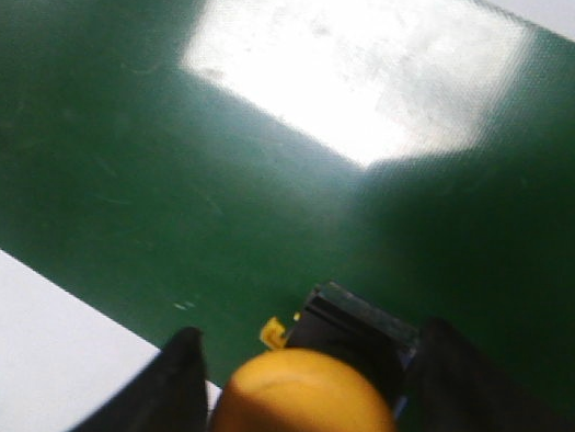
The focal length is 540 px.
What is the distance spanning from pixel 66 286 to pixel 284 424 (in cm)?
12.5

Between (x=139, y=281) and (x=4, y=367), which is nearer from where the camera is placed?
(x=139, y=281)

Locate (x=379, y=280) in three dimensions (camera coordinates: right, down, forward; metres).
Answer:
(0.029, 0.020, 0.167)

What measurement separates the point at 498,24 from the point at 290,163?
0.07m

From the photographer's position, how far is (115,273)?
0.626 feet

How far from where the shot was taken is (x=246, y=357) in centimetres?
18.0

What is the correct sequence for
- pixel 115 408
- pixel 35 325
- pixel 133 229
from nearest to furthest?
1. pixel 115 408
2. pixel 133 229
3. pixel 35 325

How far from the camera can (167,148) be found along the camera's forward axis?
18.4 cm

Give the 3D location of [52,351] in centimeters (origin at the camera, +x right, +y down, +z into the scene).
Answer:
(-12.1, 7.0, 28.5)

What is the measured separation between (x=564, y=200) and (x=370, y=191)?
5.5 centimetres

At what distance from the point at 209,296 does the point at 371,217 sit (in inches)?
2.39

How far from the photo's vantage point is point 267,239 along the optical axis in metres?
0.18

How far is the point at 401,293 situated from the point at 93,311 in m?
0.17

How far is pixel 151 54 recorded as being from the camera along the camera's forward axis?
186 millimetres

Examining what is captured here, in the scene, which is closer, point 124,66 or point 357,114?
point 357,114

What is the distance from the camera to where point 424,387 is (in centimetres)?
10.7

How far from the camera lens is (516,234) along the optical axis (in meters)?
0.16

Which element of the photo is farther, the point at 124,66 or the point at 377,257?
the point at 124,66

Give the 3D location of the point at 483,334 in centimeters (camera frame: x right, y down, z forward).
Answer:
(5.9, 3.6, 16.0)

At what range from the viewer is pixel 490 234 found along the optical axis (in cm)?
15.8

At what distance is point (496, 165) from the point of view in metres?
0.16

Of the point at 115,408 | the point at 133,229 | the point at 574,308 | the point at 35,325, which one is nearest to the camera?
the point at 115,408

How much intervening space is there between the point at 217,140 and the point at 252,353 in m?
0.07
